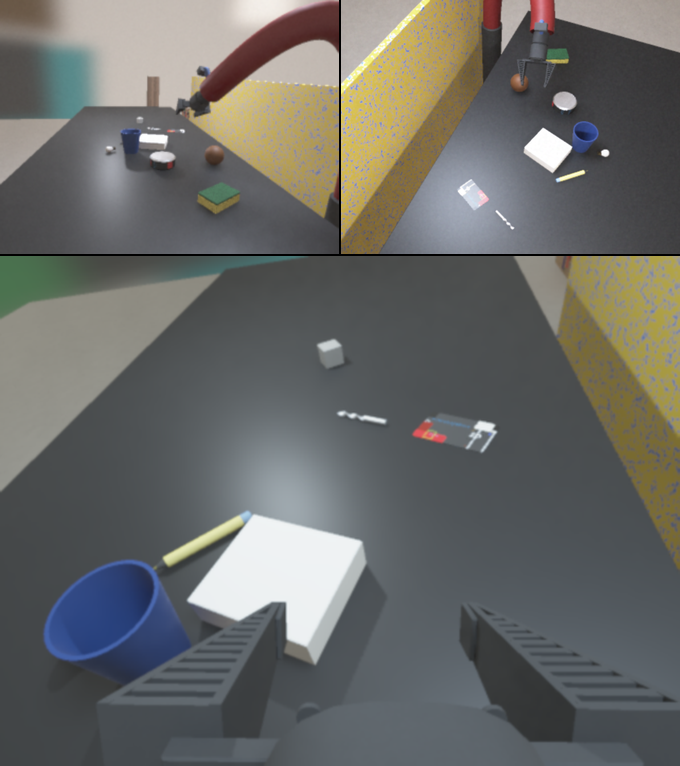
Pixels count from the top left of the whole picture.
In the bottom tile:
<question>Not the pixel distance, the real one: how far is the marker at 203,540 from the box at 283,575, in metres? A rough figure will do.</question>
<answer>0.12 m</answer>
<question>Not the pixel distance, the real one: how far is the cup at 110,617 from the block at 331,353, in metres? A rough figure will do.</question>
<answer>0.49 m</answer>
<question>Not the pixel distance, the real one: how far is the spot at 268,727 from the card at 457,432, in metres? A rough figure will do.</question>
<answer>0.37 m</answer>
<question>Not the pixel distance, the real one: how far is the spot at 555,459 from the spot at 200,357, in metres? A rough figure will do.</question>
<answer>0.64 m</answer>
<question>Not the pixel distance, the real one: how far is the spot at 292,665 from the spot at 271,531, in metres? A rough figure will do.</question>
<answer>0.12 m</answer>
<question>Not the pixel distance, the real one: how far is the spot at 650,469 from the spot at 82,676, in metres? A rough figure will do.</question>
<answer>0.88 m</answer>
